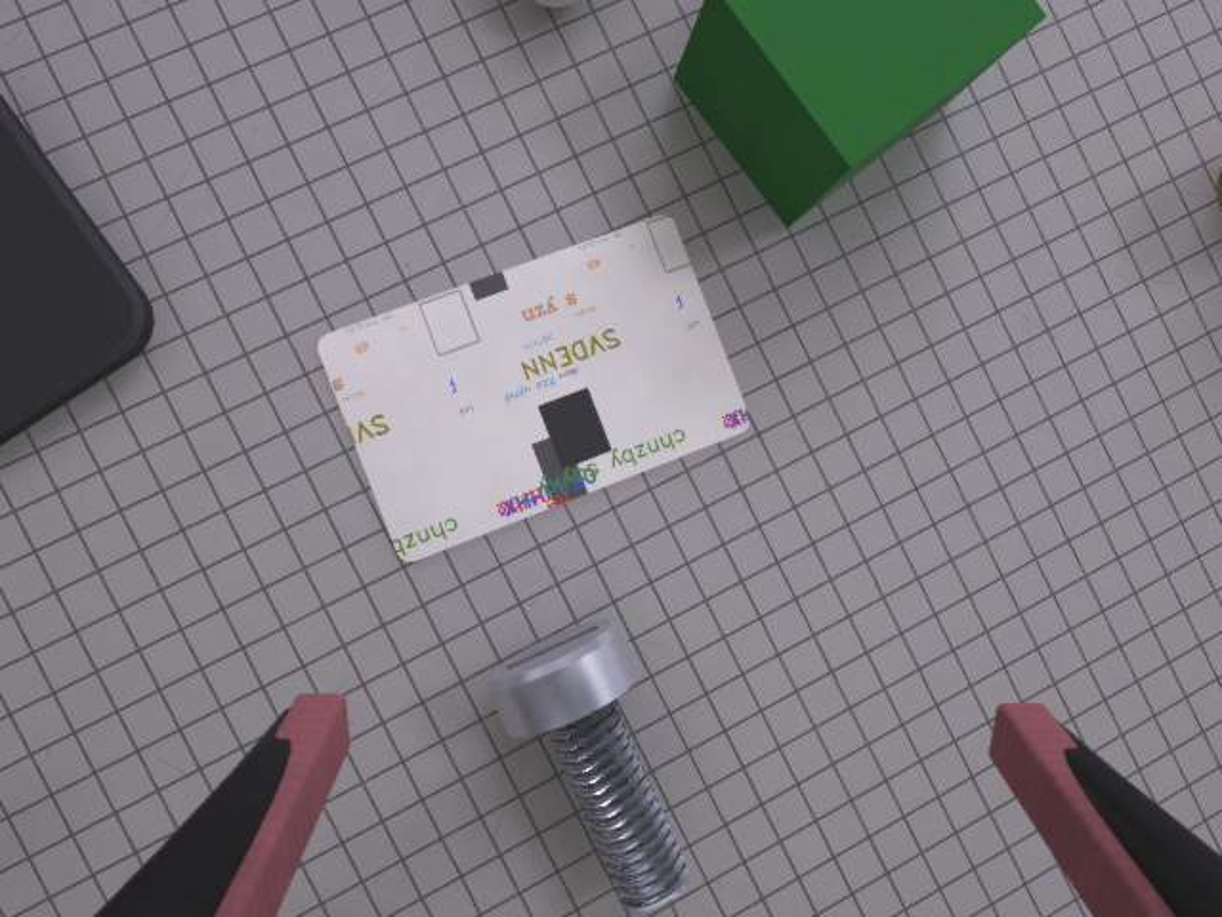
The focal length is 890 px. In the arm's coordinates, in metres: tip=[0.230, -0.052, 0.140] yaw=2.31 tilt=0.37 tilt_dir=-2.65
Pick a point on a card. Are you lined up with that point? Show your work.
Card: at (533, 386)
Where the gripper would land: (614, 641)
Offset right in the image ~ -0.017 m
Offset up in the image ~ 0.053 m
Image right, in the arm's axes = (cos(yaw), sin(yaw)) = (cos(2.31), sin(2.31)) = (-0.674, 0.739)
Image up, in the arm's axes = (-sin(yaw), cos(yaw)) = (-0.739, -0.674)
Move = offset right * image right + offset up * image up = -0.017 * (-0.674, 0.739) + 0.053 * (-0.739, -0.674) = (-0.028, -0.048) m
New position = tip + move = (0.230, -0.052) + (-0.028, -0.048) = (0.202, -0.100) m
Length of the move = sqrt((-0.028)**2 + (-0.048)**2) = 0.056 m
Lined up (within 0.02 m)? 0.056 >= 0.02, so no
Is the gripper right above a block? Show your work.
Block: at (835, 81)
Where the gripper would land: (614, 641)
Offset right in the image ~ 0.039 m
Offset up in the image ~ 0.109 m
Image right, in the arm's axes = (cos(yaw), sin(yaw)) = (cos(2.31), sin(2.31)) = (-0.674, 0.739)
Image up, in the arm's axes = (-sin(yaw), cos(yaw)) = (-0.739, -0.674)
Move = offset right * image right + offset up * image up = 0.039 * (-0.674, 0.739) + 0.109 * (-0.739, -0.674) = (-0.107, -0.045) m
New position = tip + move = (0.230, -0.052) + (-0.107, -0.045) = (0.123, -0.097) m
Length of the move = sqrt((-0.107)**2 + (-0.045)**2) = 0.116 m
Lined up (within 0.02 m)? 0.116 >= 0.02, so no
